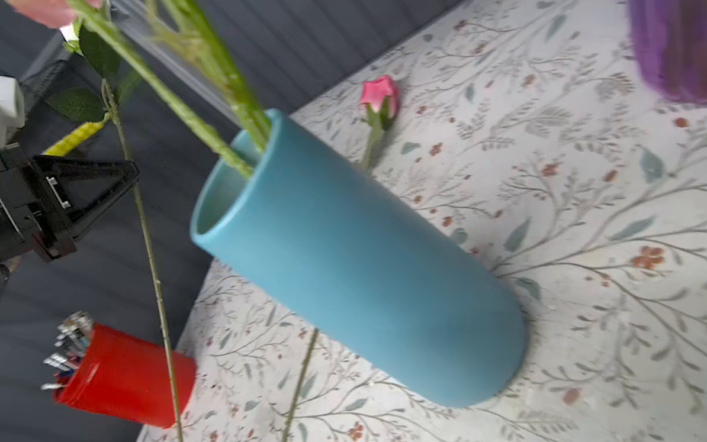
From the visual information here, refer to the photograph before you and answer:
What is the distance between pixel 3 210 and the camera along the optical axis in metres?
0.302

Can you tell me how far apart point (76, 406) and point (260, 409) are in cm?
26.7

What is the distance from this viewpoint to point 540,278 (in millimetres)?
291

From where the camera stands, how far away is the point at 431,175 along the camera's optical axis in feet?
1.433

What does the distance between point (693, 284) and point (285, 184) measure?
0.766 ft

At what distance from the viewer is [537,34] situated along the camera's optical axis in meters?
0.429

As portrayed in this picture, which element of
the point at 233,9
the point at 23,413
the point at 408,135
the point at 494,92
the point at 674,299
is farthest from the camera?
the point at 233,9

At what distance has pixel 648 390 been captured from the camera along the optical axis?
0.213 m

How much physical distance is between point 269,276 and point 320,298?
0.089 feet

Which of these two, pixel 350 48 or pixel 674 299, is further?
pixel 350 48

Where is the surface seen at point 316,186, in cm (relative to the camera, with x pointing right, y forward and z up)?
(-1.7, 17.6, 1.3)

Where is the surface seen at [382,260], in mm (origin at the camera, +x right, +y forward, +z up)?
(14, 194, -19)

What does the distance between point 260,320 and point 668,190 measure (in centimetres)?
46.0

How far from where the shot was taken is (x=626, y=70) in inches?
13.06

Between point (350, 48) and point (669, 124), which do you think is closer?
point (669, 124)

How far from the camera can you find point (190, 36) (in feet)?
0.487

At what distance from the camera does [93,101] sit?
2.303ft

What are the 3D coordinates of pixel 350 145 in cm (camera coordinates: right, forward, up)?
(-0.5, 60.4, 10.2)

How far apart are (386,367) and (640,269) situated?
0.553 feet

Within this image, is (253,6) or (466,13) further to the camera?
(253,6)

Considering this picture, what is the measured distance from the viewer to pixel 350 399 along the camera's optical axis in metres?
0.358

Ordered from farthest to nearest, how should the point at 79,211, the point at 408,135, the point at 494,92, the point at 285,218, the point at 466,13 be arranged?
the point at 466,13 > the point at 408,135 > the point at 494,92 > the point at 79,211 > the point at 285,218

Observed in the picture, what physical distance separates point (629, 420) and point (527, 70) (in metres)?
0.315
